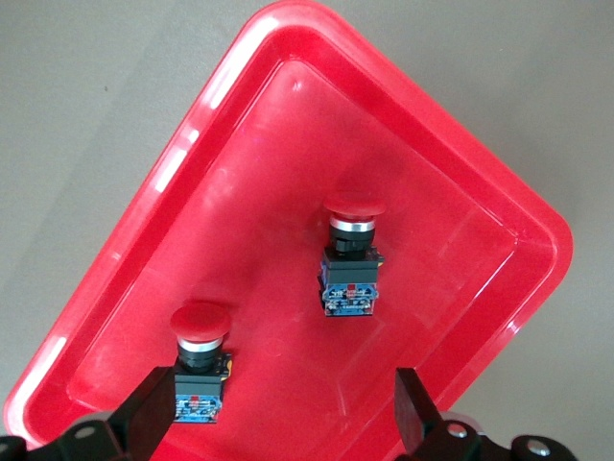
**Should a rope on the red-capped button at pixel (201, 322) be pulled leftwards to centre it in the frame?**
No

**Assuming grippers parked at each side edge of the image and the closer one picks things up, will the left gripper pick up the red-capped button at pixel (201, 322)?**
Yes

